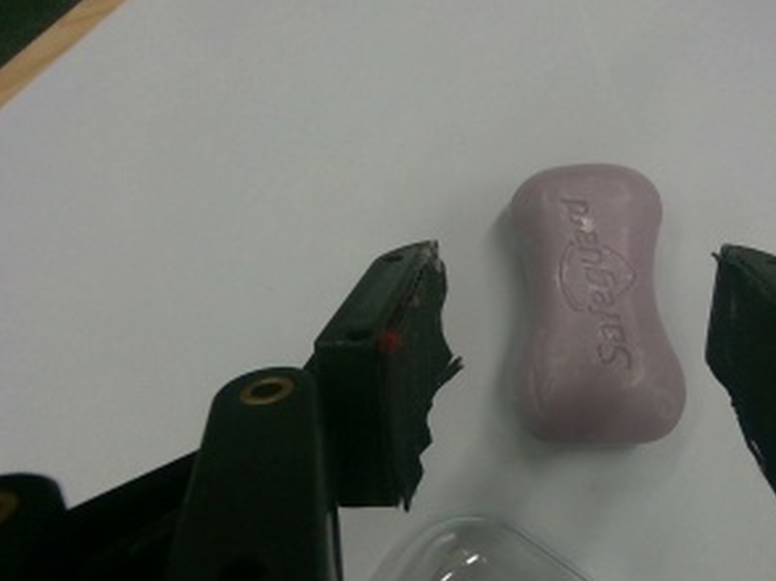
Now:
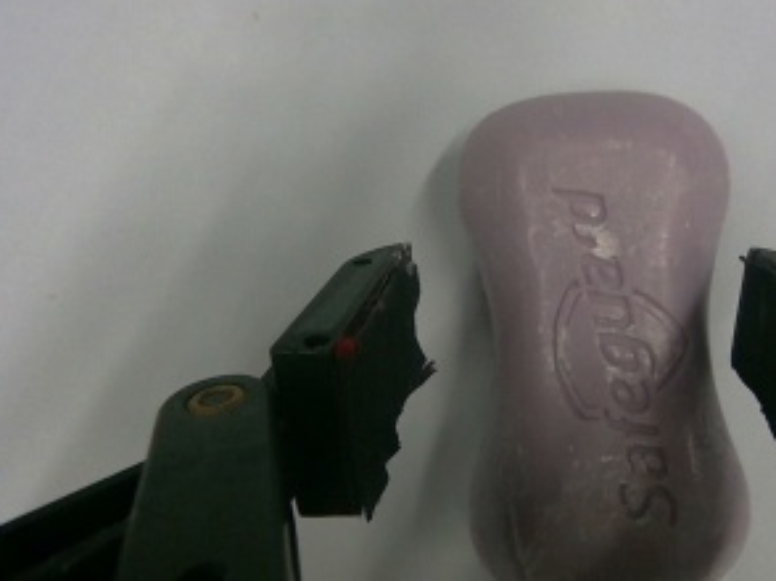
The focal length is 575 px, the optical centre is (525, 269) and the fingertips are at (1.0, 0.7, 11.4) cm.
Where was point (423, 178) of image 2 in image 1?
[489, 225]
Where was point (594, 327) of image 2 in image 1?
[581, 264]
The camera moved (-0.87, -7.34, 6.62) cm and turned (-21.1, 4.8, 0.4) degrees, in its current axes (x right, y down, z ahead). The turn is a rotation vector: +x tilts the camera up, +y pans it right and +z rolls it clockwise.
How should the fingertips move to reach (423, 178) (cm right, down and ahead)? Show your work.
Same point in image 1: (489, 225)
Lens distortion: small
Corrected for the turn = (489, 225) rotated by (21.1, -4.8, -0.4) degrees = (432, -6)
Parallax in y = -6 − 178 = -184 px
Pixels from centre = -6 − 269 = -275 px
Depth = (focal length × move down − pixels from centre × move ahead) / parallax = (575 × (-7.34) − (-275) × 6.62) / (-184) = (-4220.5 − (-1820.5)) / (-184) = -2400 / (-184) = 13.0 cm
Right of the camera = (x − centre x) × depth / focal length = (423 − 525) × 13.0 / 575 = -2.3 cm
Down from the camera = (y − centre y) × depth / focal length = (178 − 269) × 13.0 / 575 = -2.1 cm
From the fingertips = (right, down, depth) − fingertips = (-2.3, -2.1, 13.0) − (1.0, 0.7, 11.4) = (-3.3, -2.8, 1.6) cm
Would the fingertips close on that exact spot? no
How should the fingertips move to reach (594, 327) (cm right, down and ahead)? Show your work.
Same point in image 1: (581, 264)
Lens distortion: small
Corrected for the turn = (581, 264) rotated by (21.1, -4.8, -0.4) degrees = (534, 42)
Parallax in y = 42 − 327 = -285 px
Pixels from centre = 42 − 269 = -227 px
Depth = (focal length × move down − pixels from centre × move ahead) / parallax = (575 × (-7.34) − (-227) × 6.62) / (-285) = (-4220.5 − (-1502.74)) / (-285) = -2717.76 / (-285) = 9.5 cm
Right of the camera = (x − centre x) × depth / focal length = (594 − 525) × 9.5 / 575 = 1.1 cm
Down from the camera = (y − centre y) × depth / focal length = (327 − 269) × 9.5 / 575 = 1.0 cm
From the fingertips = (right, down, depth) − fingertips = (1.1, 1.0, 9.5) − (1.0, 0.7, 11.4) = (0.1, 0.3, -1.9) cm
Would the fingertips close on that exact spot? yes
